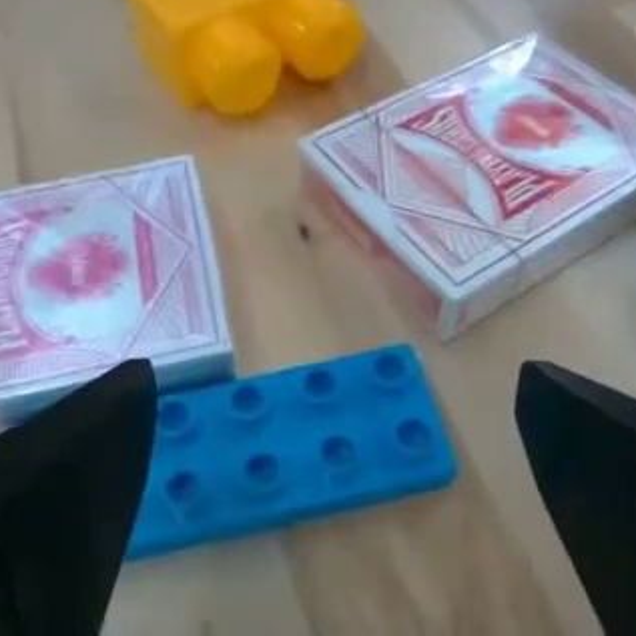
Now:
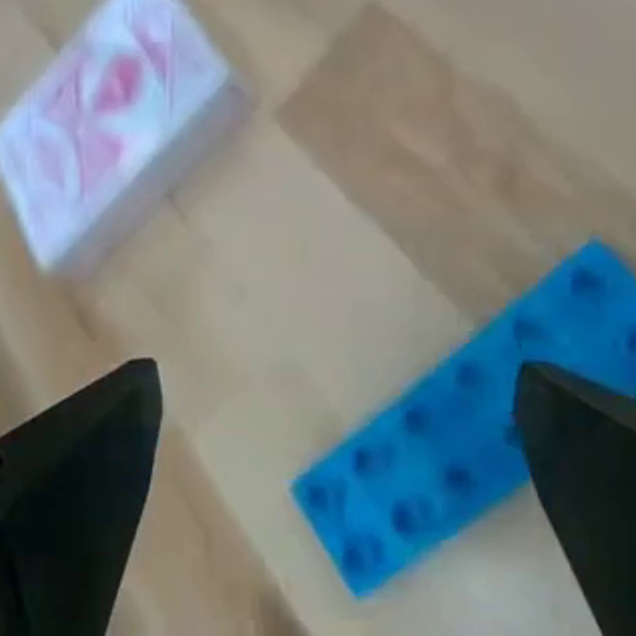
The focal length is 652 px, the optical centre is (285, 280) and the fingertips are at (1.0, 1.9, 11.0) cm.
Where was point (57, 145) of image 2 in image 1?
out of view
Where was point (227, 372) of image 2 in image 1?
out of view
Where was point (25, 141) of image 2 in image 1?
out of view
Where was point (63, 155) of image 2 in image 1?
out of view
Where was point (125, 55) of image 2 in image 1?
[110, 240]
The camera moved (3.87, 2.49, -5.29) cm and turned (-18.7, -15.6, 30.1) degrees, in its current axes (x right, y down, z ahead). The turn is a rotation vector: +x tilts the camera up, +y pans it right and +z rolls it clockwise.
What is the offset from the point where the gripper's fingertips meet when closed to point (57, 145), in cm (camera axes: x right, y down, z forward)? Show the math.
In image 1: out of view, so can't triangulate
Depth ~ 22.6 cm
Right of the camera = (x - centre x) * depth / focal length = (57 - 285) * 22.6 / 652 = -7.9 cm
Down from the camera = (y - centre y) * depth / focal length = (145 - 280) * 22.6 / 652 = -4.7 cm
From the fingertips = (right, down, depth) - fingertips = (-7.9, -4.7, 22.6) - (1.0, 1.9, 11.0) = (-8.9, -6.6, 11.6) cm
If I closed now, would that point be between the fingertips? no
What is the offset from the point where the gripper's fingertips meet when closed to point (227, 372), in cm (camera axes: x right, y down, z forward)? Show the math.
In image 1: out of view, so can't triangulate
Depth ~ 19.6 cm
Right of the camera = (x - centre x) * depth / focal length = (227 - 285) * 19.6 / 652 = -1.7 cm
Down from the camera = (y - centre y) * depth / focal length = (372 - 280) * 19.6 / 652 = 2.8 cm
From the fingertips = (right, down, depth) - fingertips = (-1.7, 2.8, 19.6) - (1.0, 1.9, 11.0) = (-2.7, 0.9, 8.6) cm
If I closed now, would that point be between the fingertips? no
